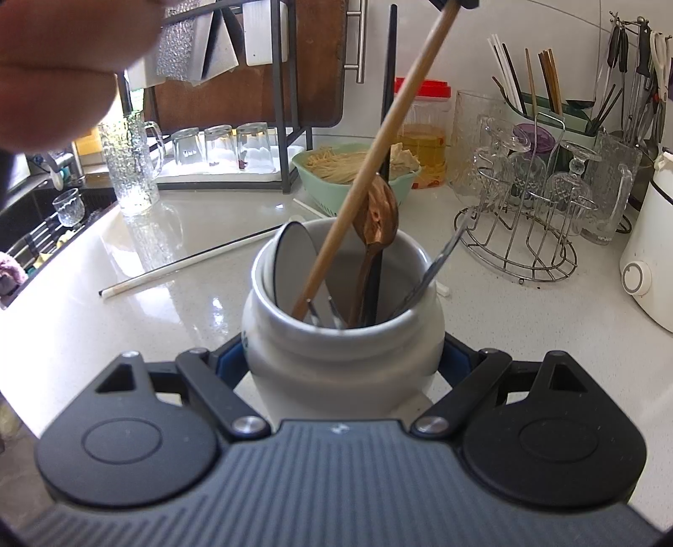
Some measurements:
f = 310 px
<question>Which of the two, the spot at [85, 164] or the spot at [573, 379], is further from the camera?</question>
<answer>The spot at [85, 164]</answer>
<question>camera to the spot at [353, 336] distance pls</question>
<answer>~81 mm</answer>
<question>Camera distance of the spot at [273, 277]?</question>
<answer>~101 mm</answer>
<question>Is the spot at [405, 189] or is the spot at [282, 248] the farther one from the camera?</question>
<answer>The spot at [405, 189]</answer>
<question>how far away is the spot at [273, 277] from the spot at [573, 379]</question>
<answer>~98 mm</answer>
